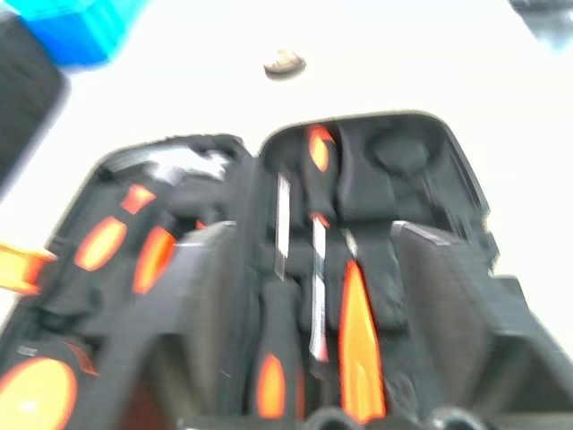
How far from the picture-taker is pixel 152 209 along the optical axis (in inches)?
9.97

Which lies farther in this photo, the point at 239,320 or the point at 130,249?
the point at 130,249

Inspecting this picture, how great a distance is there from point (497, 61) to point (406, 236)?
27.9cm

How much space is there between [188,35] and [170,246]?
0.35m

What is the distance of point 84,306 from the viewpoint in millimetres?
215

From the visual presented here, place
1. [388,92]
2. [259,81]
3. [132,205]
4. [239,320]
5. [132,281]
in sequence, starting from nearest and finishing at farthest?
[239,320]
[132,281]
[132,205]
[388,92]
[259,81]

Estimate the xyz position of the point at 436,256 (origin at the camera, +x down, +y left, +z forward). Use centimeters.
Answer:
(1.0, -3.5, 8.4)

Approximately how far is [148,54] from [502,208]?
0.45 m

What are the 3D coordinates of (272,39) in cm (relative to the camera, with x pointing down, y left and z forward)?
(-20.6, 1.7, 41.3)

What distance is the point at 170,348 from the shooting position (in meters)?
0.09

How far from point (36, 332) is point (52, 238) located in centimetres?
6.9

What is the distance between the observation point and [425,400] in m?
0.16

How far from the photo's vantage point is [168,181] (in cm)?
27.0

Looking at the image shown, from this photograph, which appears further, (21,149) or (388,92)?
(21,149)

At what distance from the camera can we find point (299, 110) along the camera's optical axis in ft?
1.08

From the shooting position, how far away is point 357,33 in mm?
385

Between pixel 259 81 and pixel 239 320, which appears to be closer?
pixel 239 320

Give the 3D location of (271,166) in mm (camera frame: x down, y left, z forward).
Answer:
(-38, 12, 266)

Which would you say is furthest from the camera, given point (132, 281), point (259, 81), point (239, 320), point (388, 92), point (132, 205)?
point (259, 81)

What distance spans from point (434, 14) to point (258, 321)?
14.67 inches

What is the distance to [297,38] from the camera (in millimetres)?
403

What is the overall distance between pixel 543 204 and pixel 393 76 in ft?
0.57

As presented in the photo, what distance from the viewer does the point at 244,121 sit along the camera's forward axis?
1.100ft
